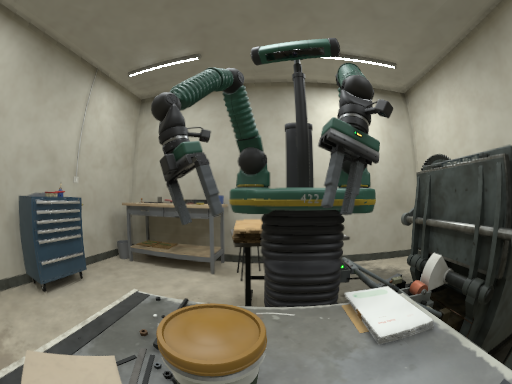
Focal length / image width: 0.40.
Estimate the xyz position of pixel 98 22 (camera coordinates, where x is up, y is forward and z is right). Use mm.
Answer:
(1885, 1254, -1752)

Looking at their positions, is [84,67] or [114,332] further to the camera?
[84,67]

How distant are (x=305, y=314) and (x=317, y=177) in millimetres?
2697

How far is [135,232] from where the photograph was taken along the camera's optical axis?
3277 mm

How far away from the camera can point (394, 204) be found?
2803 mm

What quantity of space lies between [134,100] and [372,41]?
12.967 feet

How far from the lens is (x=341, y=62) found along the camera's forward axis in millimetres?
2361

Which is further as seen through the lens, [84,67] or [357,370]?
[84,67]

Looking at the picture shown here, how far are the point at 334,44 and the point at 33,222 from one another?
8.434 feet

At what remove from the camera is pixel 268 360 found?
0.909 feet

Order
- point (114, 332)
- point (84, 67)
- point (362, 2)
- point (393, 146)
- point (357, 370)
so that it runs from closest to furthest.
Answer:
point (357, 370)
point (114, 332)
point (362, 2)
point (84, 67)
point (393, 146)

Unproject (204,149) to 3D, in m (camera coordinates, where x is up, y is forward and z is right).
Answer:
(0.674, 3.170, -0.817)

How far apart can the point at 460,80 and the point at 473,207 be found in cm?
218.1

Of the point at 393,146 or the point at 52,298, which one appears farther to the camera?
the point at 393,146

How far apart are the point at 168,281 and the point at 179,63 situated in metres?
2.910

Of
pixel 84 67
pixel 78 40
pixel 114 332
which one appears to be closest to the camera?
pixel 114 332

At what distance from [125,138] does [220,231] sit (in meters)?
2.328

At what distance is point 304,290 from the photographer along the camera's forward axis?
625 mm

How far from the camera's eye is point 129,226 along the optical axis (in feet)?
8.741

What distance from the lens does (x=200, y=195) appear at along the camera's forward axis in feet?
10.341

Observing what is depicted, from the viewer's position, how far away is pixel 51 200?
132.8cm

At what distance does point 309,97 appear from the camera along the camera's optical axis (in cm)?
301.1

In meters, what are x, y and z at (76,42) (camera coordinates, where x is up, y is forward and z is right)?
(1.884, 1.395, -2.262)
